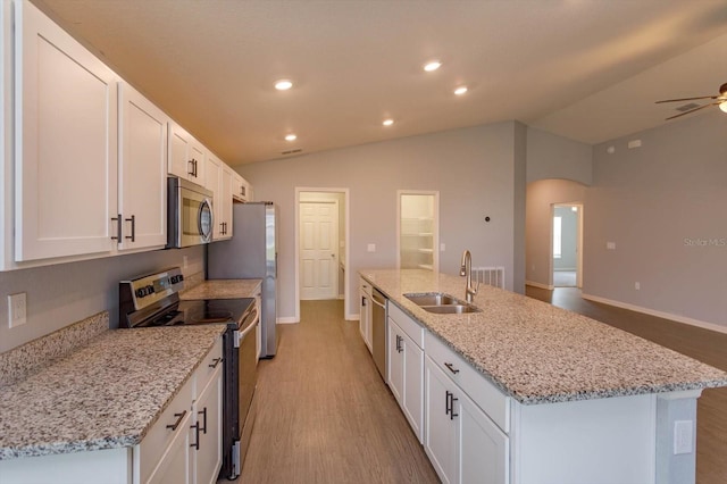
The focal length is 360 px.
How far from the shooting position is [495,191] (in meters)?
6.28

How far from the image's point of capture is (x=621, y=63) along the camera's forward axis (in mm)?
3908

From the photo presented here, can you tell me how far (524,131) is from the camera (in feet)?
21.5

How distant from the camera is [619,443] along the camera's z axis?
1.33 m

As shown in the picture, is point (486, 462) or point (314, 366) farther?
point (314, 366)

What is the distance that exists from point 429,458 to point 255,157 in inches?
174

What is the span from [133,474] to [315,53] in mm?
2367

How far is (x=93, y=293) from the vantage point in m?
1.83

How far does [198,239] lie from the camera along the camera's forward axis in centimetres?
237

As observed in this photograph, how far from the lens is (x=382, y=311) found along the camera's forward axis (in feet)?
10.7

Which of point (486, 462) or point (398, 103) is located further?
point (398, 103)

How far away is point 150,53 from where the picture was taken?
1.97 meters

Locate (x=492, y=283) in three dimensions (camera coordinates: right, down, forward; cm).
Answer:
(224, 72, 632)

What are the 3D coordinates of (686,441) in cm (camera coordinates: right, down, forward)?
(121, 75, 136)

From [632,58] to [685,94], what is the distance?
5.88ft

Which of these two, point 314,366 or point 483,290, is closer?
point 483,290

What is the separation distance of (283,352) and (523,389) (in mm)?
3474

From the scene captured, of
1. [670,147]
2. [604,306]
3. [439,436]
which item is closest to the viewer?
[439,436]

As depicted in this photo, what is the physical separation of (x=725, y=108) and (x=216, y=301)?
14.8ft

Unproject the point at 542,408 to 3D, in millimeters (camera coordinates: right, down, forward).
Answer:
(622, 579, 1264)

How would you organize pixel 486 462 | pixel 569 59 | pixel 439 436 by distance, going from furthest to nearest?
pixel 569 59, pixel 439 436, pixel 486 462

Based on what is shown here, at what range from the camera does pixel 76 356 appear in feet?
5.03

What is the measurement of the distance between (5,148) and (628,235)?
800 cm
